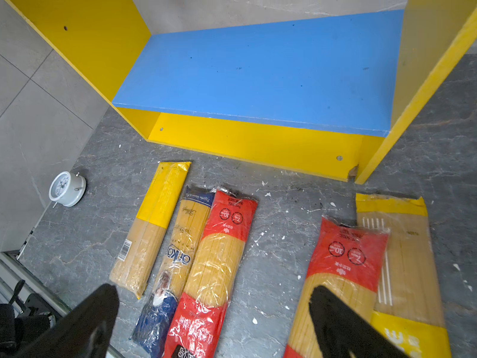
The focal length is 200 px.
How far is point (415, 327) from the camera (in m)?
0.243
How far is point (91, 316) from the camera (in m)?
0.071
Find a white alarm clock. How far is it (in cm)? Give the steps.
Pixel: (69, 184)
Edges: (52, 181), (83, 194)
Size in the image = √((83 - 52)² + (194 - 181)²) = 34 px
Physical size ≈ 9.7 cm
Distance = focal length × physical size / size in the image = 200 × 9.7 / 34 = 57.1 cm
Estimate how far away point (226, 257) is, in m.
0.345
